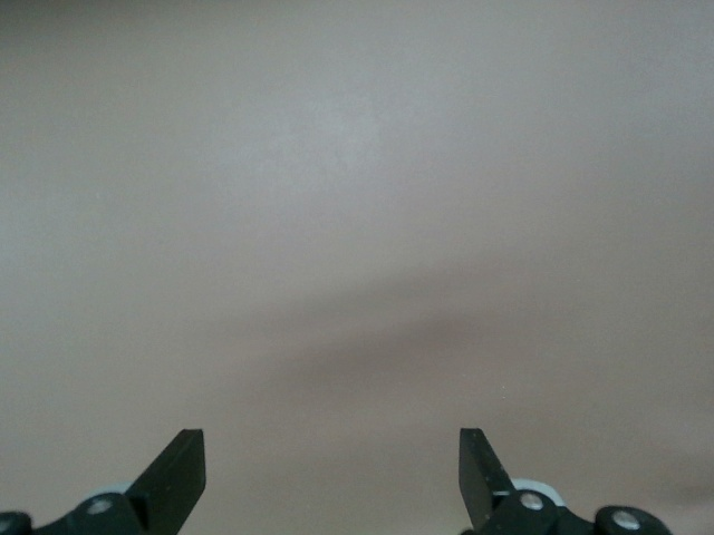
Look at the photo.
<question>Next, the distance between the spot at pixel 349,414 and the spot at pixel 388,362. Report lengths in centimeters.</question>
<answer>9.7</answer>
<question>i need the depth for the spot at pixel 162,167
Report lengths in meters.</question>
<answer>0.562</answer>
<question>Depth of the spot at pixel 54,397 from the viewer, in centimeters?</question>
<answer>61.7</answer>
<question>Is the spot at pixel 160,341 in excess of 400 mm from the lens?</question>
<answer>yep</answer>
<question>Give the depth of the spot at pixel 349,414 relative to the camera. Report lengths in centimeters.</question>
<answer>62.8</answer>
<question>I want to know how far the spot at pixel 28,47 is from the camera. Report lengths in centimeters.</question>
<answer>53.2</answer>
